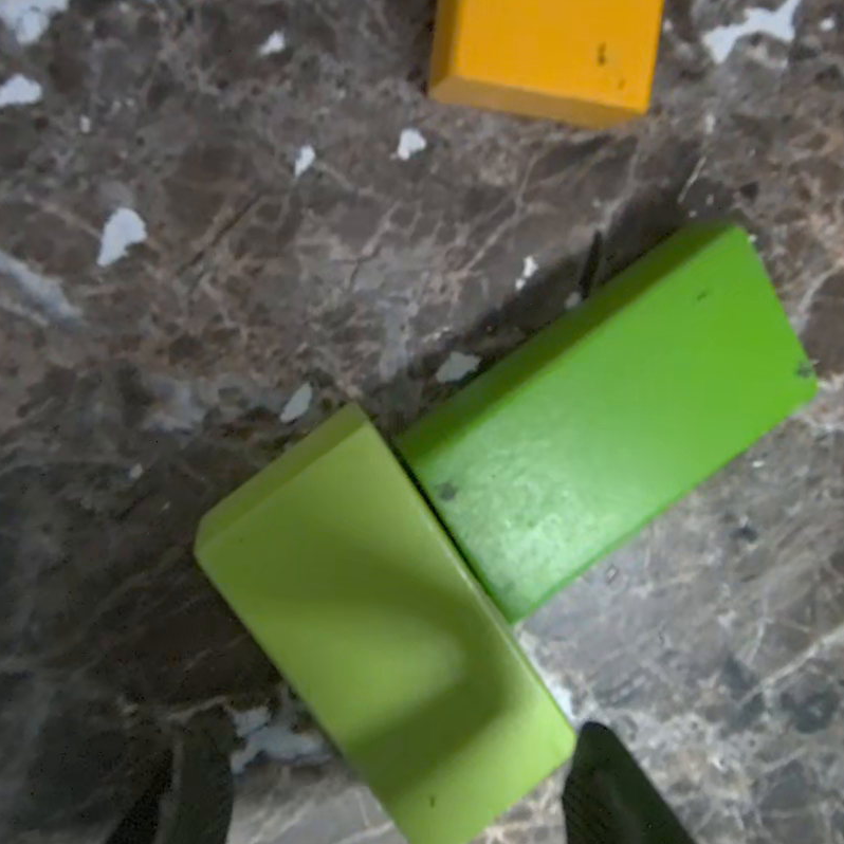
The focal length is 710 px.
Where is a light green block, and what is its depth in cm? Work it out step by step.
Position in the image: (329, 558)
Endpoints: (266, 468), (516, 801)
Apparent size = √((516 - 266)² + (801 - 468)²) = 416 px
Actual size ≈ 6.2 cm
Depth = focal length × actual size / apparent size = 710 × 6.2 / 416 = 10.6 cm
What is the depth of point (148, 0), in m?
0.102
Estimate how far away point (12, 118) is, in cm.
10.0
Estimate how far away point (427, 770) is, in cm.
10.7
